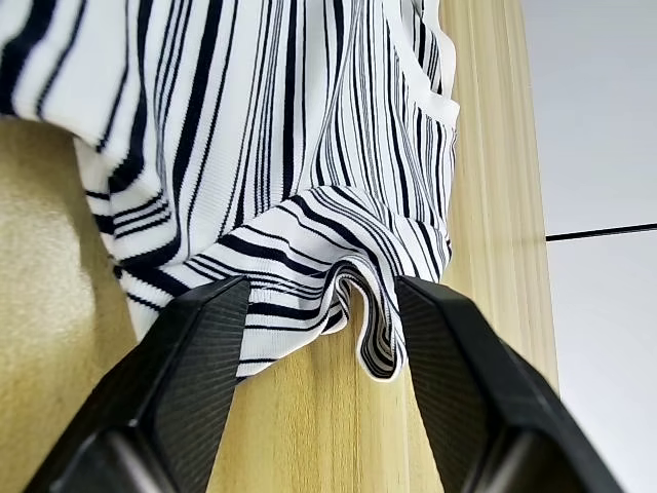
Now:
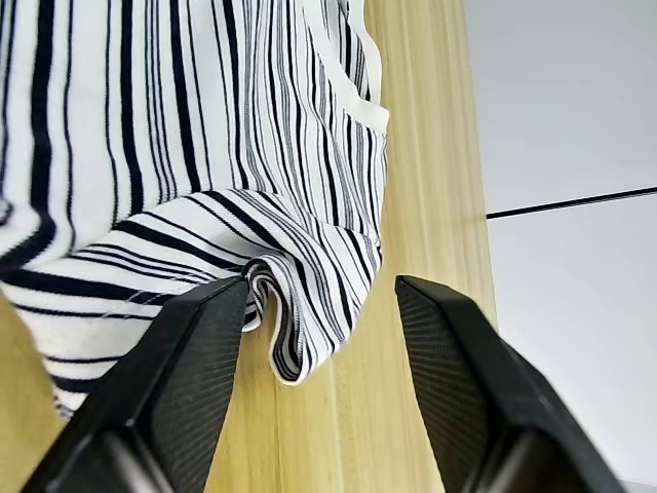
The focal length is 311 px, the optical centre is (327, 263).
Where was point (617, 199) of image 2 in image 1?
out of view
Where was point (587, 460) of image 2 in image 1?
on the gripper
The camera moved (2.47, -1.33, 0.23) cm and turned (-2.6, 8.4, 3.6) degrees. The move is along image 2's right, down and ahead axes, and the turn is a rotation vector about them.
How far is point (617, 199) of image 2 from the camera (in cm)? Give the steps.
In image 1: out of view, so can't triangulate
Depth by eye ≈ 81.4 cm
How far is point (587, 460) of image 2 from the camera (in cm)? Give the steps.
In image 1: it moves with the camera, so can't triangulate
Depth by eye ≈ 4.4 cm
